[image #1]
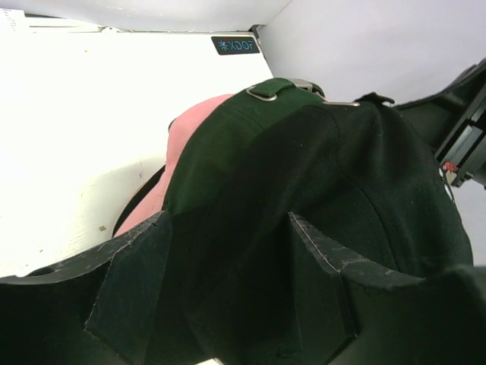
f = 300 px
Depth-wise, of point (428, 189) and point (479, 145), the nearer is point (428, 189).
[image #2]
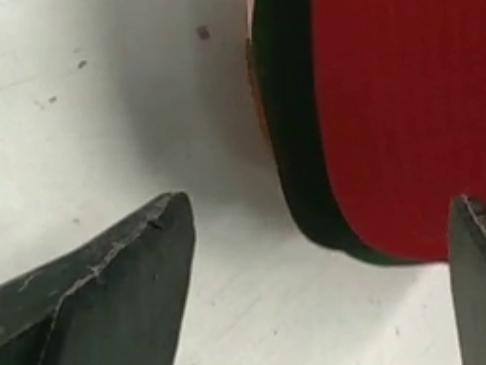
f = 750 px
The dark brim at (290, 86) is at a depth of 20.7 cm.
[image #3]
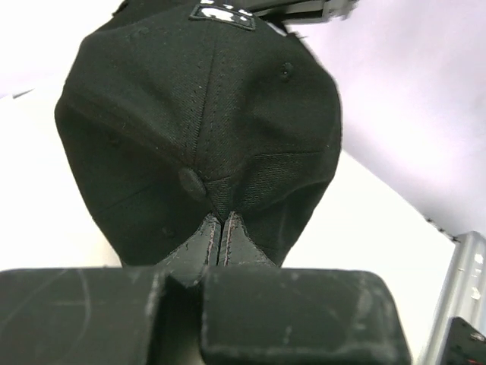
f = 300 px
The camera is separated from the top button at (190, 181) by 13.8 cm.
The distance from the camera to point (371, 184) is 57.8 cm.
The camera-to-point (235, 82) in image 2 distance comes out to 27.8 cm.
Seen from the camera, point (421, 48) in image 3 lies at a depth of 45.1 cm.
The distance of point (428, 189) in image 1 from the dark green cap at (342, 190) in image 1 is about 4.6 cm.
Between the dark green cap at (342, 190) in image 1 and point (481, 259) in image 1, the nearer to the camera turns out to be the dark green cap at (342, 190) in image 1.
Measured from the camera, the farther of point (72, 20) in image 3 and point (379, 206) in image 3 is point (379, 206) in image 3.
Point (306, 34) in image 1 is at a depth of 54.7 cm.
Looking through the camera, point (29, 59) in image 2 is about 21.1 cm away.
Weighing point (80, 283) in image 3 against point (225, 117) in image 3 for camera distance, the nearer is point (80, 283) in image 3.
